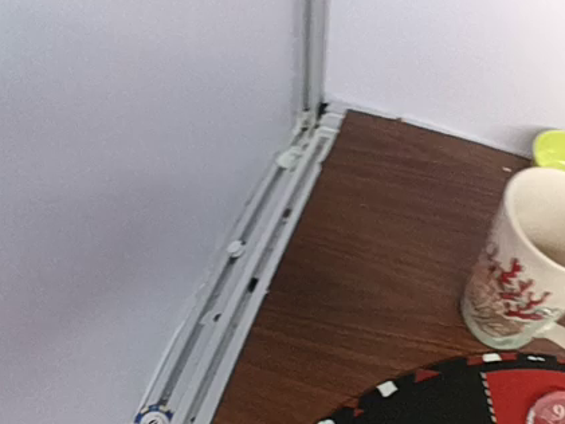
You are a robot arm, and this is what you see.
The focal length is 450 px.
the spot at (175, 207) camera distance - 34.9cm
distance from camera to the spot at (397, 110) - 53.6cm
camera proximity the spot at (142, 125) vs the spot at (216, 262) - The spot at (142, 125)
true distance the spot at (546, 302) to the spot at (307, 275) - 20.2cm
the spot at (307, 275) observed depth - 39.2cm
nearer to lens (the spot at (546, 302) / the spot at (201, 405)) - The spot at (546, 302)
